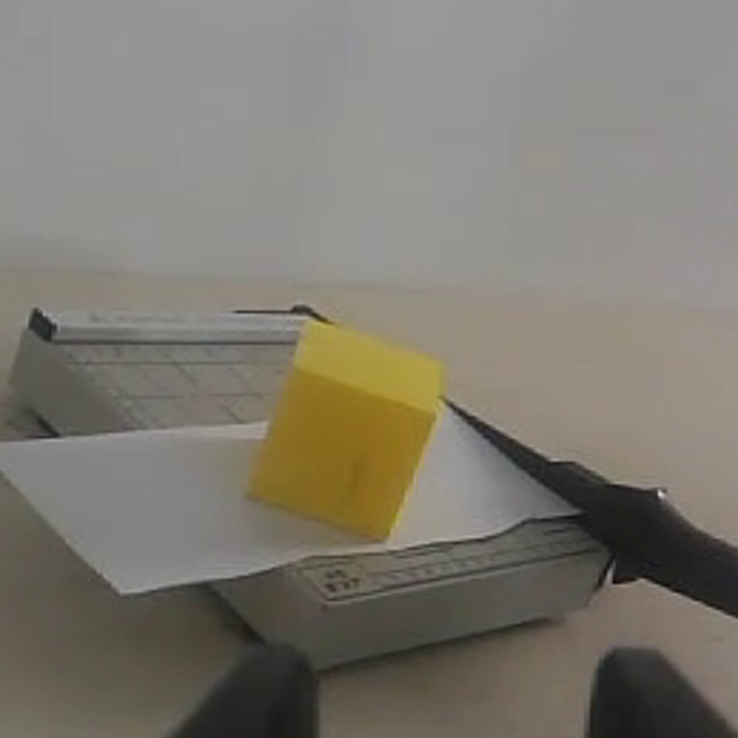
Q1. Laying a cloth over one half of the frame, right or left, which half leaves the part of the paper near (x=155, y=505) uncovered?
A1. right

Q2. With x increasing rightward, is the step dx from the paper near (x=155, y=505) to the image centre positive?
A2. yes

